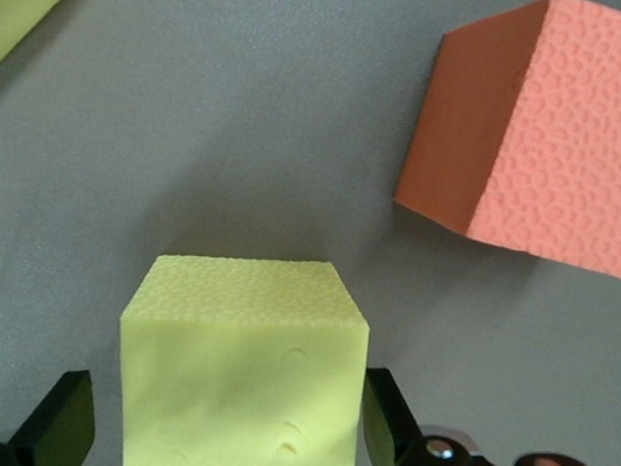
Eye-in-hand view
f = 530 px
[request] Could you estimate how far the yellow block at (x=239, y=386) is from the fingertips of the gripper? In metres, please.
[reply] The gap is 0.039 m.
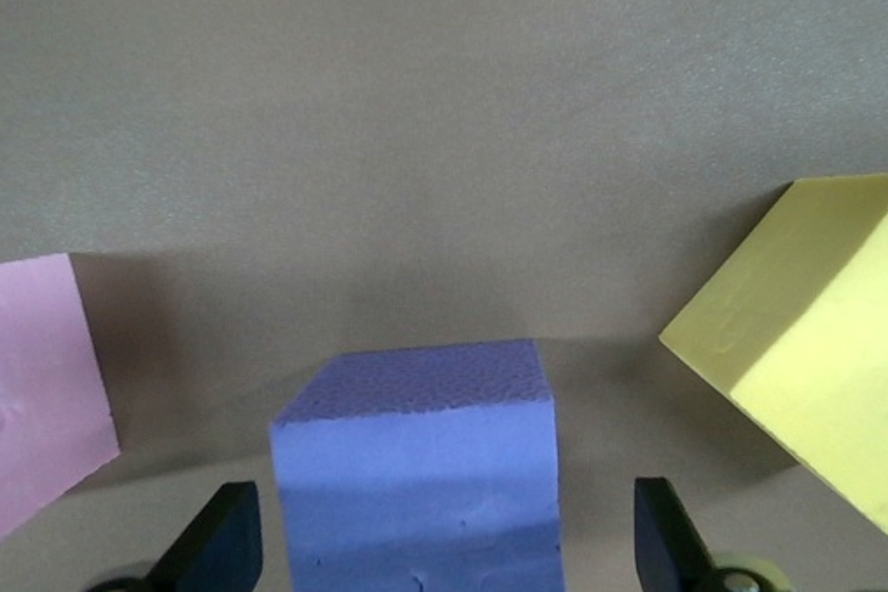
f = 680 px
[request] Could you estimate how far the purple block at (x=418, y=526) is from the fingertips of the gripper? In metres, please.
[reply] The gap is 0.026 m.
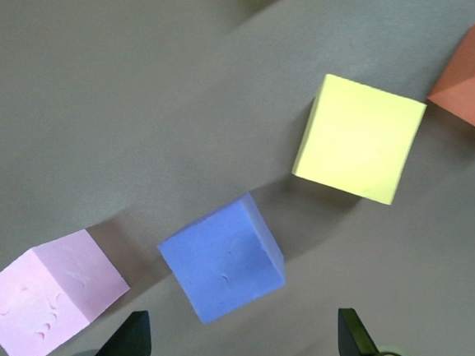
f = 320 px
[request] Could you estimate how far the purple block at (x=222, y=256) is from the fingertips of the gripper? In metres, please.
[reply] The gap is 0.042 m.
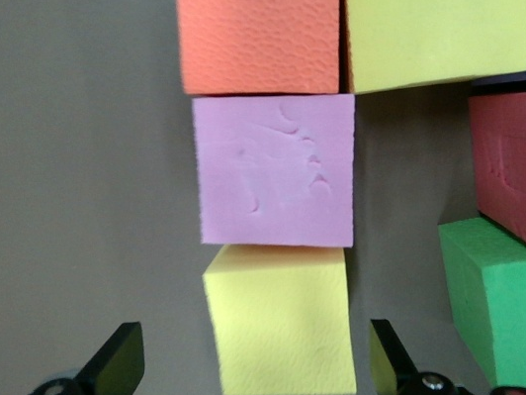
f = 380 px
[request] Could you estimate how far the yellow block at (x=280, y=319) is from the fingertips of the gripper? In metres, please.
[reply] The gap is 0.012 m.
